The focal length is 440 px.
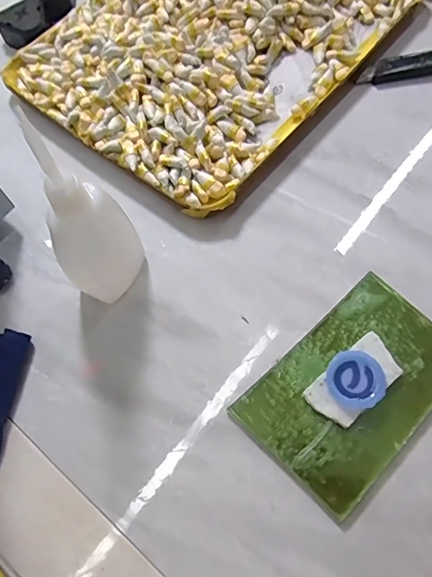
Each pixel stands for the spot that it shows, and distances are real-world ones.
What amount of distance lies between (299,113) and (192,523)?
24.3 cm

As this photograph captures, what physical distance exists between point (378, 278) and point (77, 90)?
0.738 ft

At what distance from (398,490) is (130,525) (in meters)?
0.122

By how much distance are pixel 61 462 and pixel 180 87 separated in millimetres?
230

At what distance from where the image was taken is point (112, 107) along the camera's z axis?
284mm

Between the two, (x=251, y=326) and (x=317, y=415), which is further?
(x=251, y=326)

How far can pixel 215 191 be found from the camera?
10.18 inches

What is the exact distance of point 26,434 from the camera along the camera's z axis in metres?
0.220

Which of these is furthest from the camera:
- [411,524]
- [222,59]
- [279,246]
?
[222,59]

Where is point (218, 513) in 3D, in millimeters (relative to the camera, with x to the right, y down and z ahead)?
(1, 103, 198)

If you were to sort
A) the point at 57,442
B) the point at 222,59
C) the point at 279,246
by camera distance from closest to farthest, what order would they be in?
the point at 57,442 → the point at 279,246 → the point at 222,59

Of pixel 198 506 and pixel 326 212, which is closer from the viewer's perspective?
pixel 198 506

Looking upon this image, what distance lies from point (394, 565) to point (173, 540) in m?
0.096

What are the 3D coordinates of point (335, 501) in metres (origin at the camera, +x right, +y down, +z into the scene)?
(0.053, 0.095, 0.196)

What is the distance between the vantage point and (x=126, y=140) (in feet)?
0.905

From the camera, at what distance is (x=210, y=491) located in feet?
0.663

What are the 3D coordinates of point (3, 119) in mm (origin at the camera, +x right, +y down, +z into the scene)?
(-149, -118, 307)

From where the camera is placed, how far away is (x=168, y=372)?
0.228 metres

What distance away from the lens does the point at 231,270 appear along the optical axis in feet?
0.818

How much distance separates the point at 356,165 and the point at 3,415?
0.808 ft

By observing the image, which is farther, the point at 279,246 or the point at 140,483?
the point at 279,246

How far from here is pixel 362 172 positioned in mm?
272

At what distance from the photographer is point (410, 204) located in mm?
258
